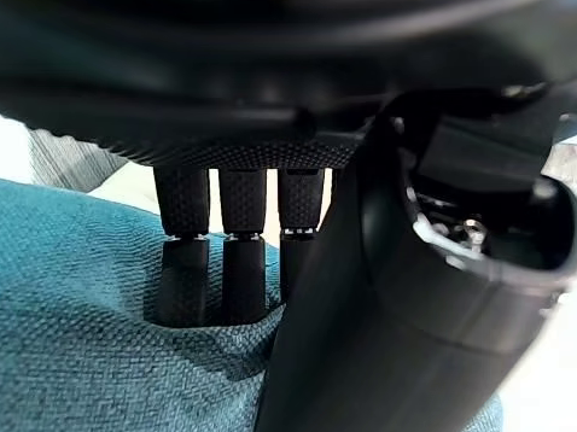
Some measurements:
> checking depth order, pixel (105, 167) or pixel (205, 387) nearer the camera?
The closer one is pixel (205, 387).
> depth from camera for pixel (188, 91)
Pixel (188, 91) sits about 0.062 metres away.
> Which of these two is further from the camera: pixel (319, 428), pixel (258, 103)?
Pixel (319, 428).
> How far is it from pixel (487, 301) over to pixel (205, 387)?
Best guess: 0.073 metres.
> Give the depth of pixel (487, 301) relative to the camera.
Depth: 0.063 metres.
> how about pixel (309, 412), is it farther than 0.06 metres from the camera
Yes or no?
Yes
